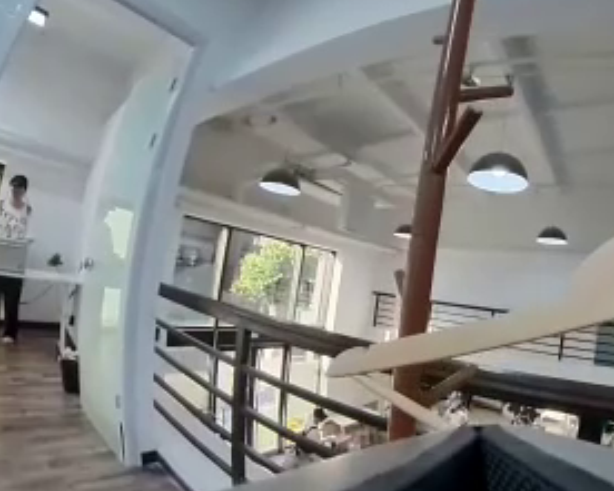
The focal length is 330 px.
From where the picture was taken, the spot at pixel (599, 225) is about 4.39 m away.
Looking at the spot at pixel (368, 36) and the spot at pixel (570, 129), what sits nearer the lens is the spot at pixel (368, 36).
Measured from the camera, the spot at pixel (187, 178) is 5.21 m away.
